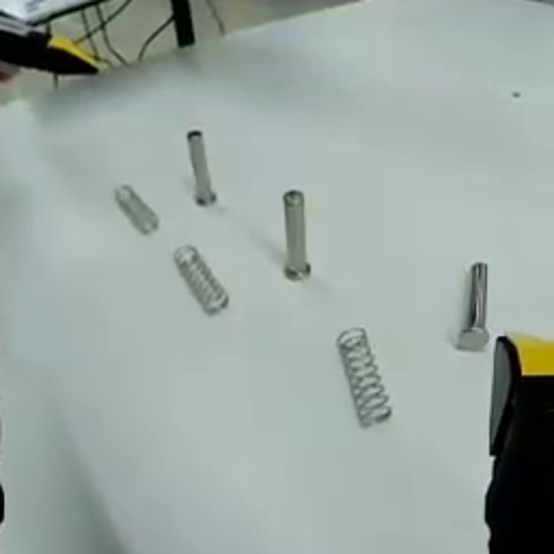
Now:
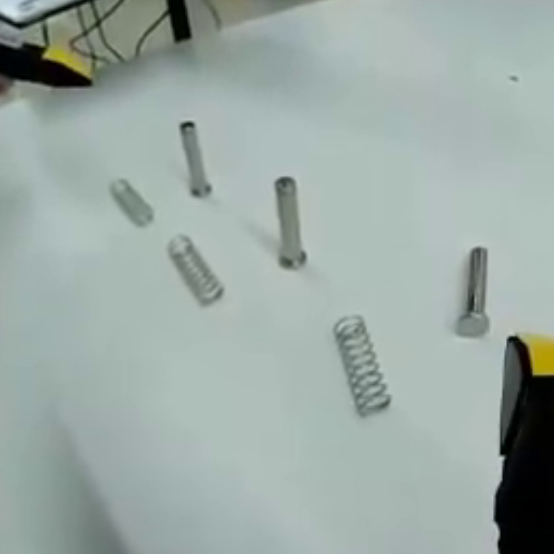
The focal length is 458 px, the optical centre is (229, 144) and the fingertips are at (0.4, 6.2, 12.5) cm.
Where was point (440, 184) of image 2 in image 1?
[443, 198]
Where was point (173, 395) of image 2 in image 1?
[179, 403]
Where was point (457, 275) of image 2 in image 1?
[458, 290]
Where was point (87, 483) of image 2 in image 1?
[88, 484]
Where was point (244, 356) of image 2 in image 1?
[249, 366]
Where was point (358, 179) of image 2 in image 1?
[362, 192]
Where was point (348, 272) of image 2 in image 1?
[351, 284]
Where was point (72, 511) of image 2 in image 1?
[73, 512]
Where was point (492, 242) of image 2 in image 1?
[492, 256]
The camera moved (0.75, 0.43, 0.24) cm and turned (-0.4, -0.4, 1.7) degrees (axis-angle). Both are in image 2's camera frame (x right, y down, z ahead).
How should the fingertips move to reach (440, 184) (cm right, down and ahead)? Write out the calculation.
Match in image 1: (443, 198)
Lens distortion: too large to triangulate
Estimated depth ≈ 30.9 cm
Right of the camera ≈ 15.4 cm
Down from the camera ≈ 2.9 cm
Offset = (right, down, depth) − fingertips = (15.4, 2.9, 30.9) − (0.4, 6.2, 12.5) = (15.0, -3.3, 18.4) cm
Between the fingers? no
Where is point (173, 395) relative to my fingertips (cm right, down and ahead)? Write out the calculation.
Match in image 1: (179, 403)
Lens distortion: too large to triangulate
Estimated depth ≈ 19.6 cm
Right of the camera ≈ -2.7 cm
Down from the camera ≈ 12.1 cm
Offset = (right, down, depth) − fingertips = (-2.7, 12.1, 19.6) − (0.4, 6.2, 12.5) = (-3.1, 5.9, 7.1) cm
Between the fingers? no
